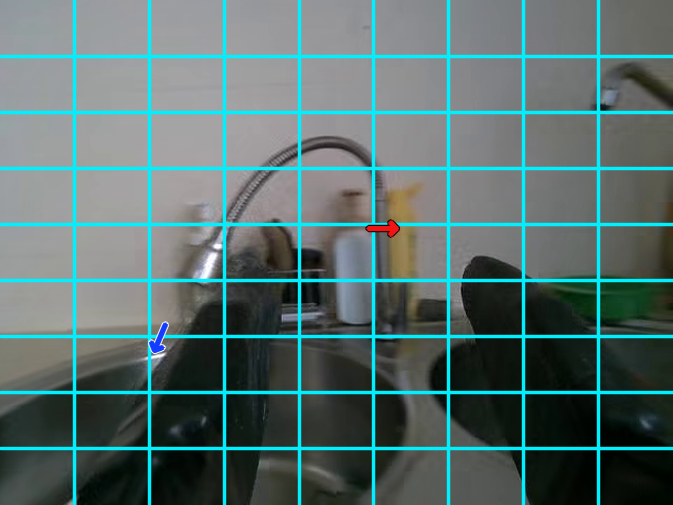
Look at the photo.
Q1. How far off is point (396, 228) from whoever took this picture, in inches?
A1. 23.5 inches

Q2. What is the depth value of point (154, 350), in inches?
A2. 21.0 inches

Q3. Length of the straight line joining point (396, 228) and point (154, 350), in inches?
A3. 14.0 inches

